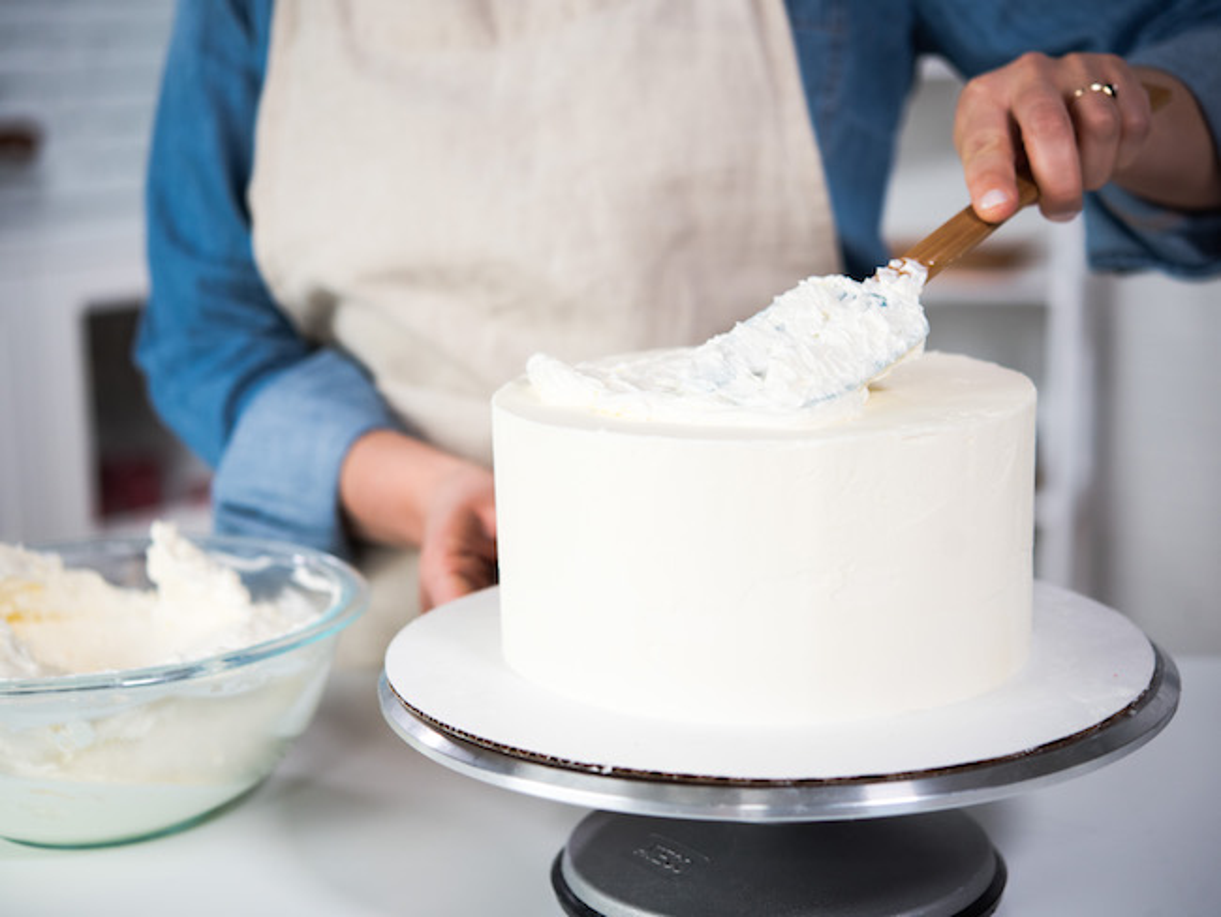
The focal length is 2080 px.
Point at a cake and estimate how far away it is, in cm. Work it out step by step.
Position in the image: (767, 527)
Endpoints: (500, 545), (1030, 512)
Apparent size = sqrt((1030 - 500)^2 + (545 - 512)^2) = 531 px
Physical size: about 20.5 cm
Depth = focal length * physical size / apparent size = 2080 * 20.5 / 531 = 80.3 cm
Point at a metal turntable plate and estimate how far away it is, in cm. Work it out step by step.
Position in the image: (782, 765)
Endpoints: (399, 731), (1171, 714)
Apparent size = sqrt((1171 - 399)^2 + (731 - 714)^2) = 772 px
Physical size: about 28.8 cm
Depth = focal length * physical size / apparent size = 2080 * 28.8 / 772 = 77.6 cm
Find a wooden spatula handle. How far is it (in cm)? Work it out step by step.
Position in the image: (981, 230)
Endpoints: (921, 262), (1167, 89)
Apparent size = sqrt((1167 - 921)^2 + (262 - 89)^2) = 301 px
Physical size: about 12.9 cm
Depth = focal length * physical size / apparent size = 2080 * 12.9 / 301 = 89.1 cm
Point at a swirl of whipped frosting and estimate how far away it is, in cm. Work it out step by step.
Position in the image: (759, 361)
Endpoints: (545, 403), (925, 320)
Apparent size = sqrt((925 - 545)^2 + (403 - 320)^2) = 389 px
Physical size: about 15.7 cm
Depth = focal length * physical size / apparent size = 2080 * 15.7 / 389 = 83.9 cm
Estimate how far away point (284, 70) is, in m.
1.24
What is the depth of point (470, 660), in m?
0.86
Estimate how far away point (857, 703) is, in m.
0.80
